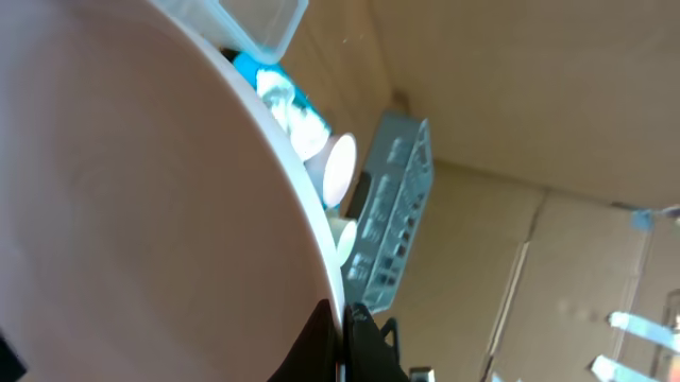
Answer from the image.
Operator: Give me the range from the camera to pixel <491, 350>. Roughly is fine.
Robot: 104 centimeters
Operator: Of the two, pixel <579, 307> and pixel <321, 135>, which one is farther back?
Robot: pixel <579, 307>
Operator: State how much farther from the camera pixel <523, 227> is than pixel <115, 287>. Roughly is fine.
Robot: 95 centimeters
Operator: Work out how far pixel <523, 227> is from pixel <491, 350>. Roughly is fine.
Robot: 39 centimeters
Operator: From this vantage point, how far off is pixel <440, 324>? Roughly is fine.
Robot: 110 centimeters
